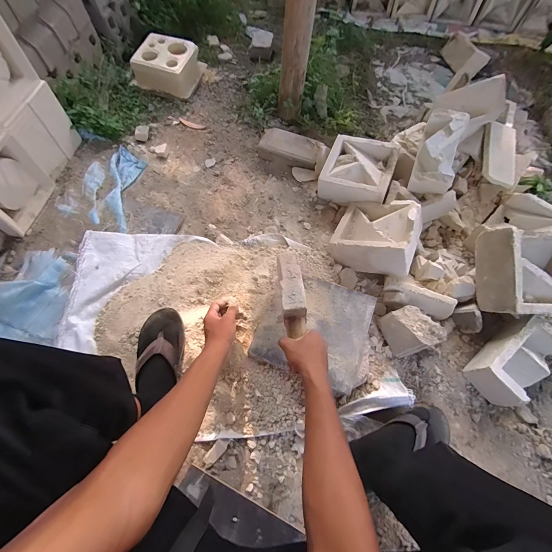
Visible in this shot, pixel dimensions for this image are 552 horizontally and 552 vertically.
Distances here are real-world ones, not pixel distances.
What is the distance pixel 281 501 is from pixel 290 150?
0.96 meters

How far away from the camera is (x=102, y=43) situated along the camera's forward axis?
1.14 meters

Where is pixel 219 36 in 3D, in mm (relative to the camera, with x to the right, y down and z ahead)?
(-268, -1142, 1399)

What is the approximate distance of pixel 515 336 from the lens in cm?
67.0

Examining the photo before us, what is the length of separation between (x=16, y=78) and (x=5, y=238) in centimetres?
43.3

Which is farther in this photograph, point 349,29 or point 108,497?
point 349,29

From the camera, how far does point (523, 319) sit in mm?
713

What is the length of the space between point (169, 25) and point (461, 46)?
130.0 centimetres

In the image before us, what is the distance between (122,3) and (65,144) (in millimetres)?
757

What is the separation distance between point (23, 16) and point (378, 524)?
1578 millimetres

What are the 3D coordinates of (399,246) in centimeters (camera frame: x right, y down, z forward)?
(29.6, -7.1, 70.1)

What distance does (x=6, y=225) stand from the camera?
78.9 centimetres

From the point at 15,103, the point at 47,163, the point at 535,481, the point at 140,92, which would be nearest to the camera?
the point at 535,481

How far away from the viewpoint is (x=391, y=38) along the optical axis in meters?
1.41

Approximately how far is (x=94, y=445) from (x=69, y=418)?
45 mm

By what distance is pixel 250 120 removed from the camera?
1.13 meters

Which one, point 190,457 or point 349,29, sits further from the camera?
point 349,29

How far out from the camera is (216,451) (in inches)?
24.80

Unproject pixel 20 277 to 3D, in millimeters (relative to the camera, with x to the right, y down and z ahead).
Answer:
(-677, 5, 776)

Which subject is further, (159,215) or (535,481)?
(159,215)

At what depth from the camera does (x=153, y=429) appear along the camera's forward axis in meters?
0.36

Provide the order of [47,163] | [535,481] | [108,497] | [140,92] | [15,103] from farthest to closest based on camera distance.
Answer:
[140,92] → [47,163] → [15,103] → [535,481] → [108,497]

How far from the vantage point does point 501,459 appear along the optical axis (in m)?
0.64
